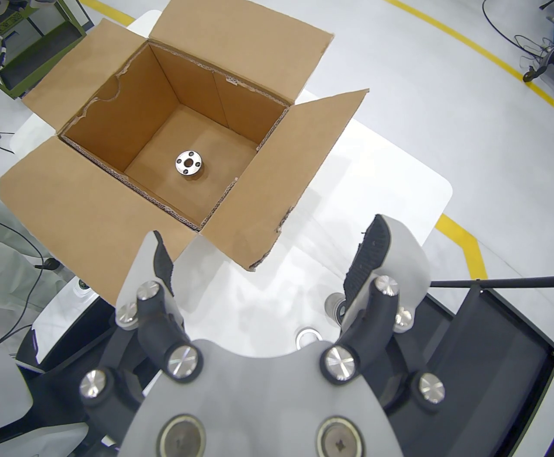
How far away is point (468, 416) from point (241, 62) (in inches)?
39.76

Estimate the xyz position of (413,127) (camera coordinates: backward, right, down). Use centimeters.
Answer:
(-114.9, 83.1, -54.2)

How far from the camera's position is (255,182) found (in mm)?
254

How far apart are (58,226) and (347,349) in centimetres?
35.0

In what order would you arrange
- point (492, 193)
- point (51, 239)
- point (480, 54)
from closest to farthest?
1. point (51, 239)
2. point (492, 193)
3. point (480, 54)

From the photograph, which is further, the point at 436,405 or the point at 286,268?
the point at 286,268

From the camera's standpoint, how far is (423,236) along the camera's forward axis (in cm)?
40.9

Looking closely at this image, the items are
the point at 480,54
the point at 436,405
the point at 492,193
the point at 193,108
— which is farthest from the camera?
the point at 480,54

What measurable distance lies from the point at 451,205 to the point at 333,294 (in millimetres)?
1072

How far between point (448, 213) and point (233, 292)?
118.2 centimetres

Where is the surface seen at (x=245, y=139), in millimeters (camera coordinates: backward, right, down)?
(-466, -59, -184)

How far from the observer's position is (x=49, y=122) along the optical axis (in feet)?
1.024

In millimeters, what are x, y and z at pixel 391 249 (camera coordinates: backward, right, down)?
(-85, 50, 12)

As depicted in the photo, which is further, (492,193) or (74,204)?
(492,193)

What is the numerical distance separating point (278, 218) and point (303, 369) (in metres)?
0.145

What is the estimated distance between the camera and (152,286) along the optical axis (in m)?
0.082

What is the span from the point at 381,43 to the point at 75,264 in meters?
1.939

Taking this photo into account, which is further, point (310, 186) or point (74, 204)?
point (310, 186)

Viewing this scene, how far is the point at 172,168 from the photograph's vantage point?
1.498 feet

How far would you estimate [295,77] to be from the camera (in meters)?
0.299

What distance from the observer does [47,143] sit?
299mm

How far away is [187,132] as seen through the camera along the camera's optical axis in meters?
0.473

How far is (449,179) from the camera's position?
1068 mm
